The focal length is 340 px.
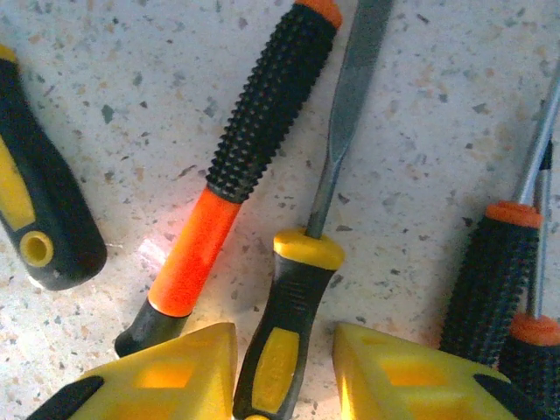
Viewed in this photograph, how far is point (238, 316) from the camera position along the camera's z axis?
94 millimetres

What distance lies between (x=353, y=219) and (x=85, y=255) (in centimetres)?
6.6

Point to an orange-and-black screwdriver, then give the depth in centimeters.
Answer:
(254, 131), 7.4 centimeters

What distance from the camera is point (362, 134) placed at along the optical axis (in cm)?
8.2

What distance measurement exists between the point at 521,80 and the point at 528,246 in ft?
0.121

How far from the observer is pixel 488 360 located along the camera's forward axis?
0.079 metres

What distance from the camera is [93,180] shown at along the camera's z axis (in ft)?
0.296

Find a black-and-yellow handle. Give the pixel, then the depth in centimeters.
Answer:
[35,219], 7.6 centimeters

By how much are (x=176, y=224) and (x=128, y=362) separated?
0.116 feet

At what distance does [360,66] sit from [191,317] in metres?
0.078

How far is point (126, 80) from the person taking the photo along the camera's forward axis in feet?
0.277

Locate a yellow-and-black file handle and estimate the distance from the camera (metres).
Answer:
(293, 306), 0.082 metres

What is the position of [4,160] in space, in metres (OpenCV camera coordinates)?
(-0.061, -0.012, 0.075)

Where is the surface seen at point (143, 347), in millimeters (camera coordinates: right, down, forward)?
(-34, 33, 84)

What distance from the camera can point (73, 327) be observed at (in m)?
0.100

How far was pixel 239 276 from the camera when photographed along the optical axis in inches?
3.62

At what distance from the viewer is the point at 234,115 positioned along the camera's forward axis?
0.076 meters

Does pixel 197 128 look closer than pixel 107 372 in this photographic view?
No
